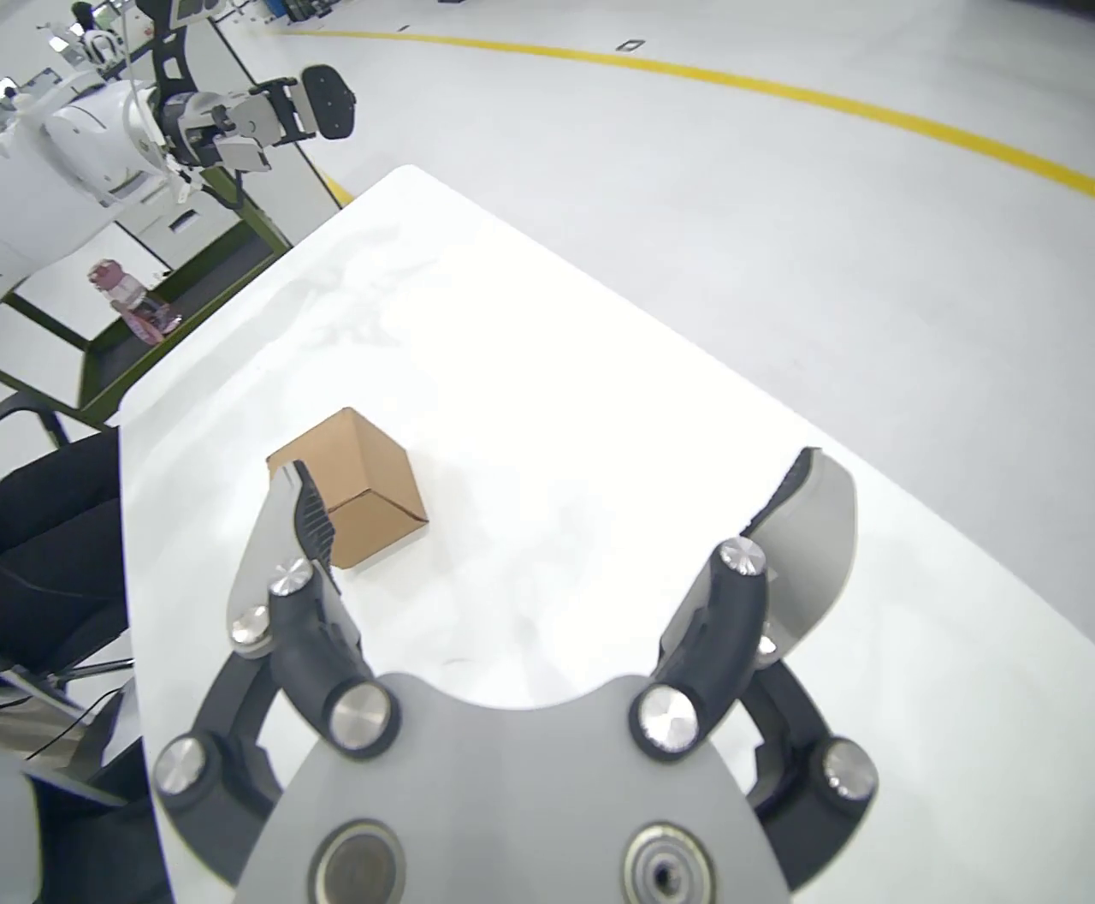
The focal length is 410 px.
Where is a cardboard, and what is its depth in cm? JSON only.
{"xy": [363, 475], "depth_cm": 28.2}
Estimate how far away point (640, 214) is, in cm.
136.6
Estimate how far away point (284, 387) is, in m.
0.474
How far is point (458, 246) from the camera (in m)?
0.499
